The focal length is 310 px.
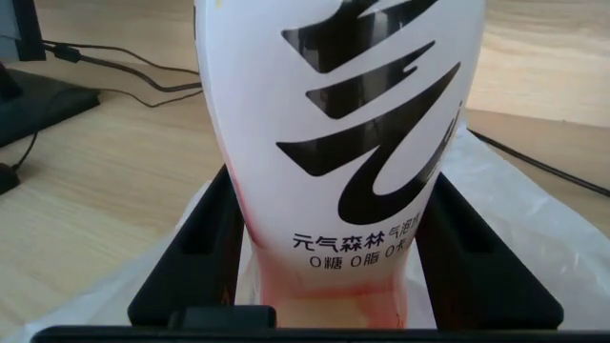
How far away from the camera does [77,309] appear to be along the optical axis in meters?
0.160

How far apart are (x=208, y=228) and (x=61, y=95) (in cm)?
35.8

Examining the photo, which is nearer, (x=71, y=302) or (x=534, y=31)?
(x=71, y=302)

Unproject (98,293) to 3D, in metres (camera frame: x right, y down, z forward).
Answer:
(-0.110, 0.065, 0.166)

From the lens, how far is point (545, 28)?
0.876 feet

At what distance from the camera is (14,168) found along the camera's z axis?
251 mm

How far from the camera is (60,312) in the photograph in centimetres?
15.9

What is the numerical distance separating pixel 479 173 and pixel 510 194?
2.8 cm

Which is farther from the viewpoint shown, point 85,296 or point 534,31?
point 534,31

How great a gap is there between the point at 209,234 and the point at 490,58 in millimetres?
320

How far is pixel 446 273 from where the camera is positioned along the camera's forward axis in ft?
0.280

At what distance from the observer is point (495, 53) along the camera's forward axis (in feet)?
0.961

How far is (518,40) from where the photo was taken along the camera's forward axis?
0.918ft

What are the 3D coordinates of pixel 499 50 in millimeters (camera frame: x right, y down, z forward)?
(184, -115, 289)

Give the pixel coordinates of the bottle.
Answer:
(339,143)

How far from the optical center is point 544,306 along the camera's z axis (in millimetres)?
66

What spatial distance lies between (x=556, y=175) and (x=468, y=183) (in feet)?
0.227

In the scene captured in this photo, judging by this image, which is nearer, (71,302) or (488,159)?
(71,302)

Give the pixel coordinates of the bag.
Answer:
[520, 210]
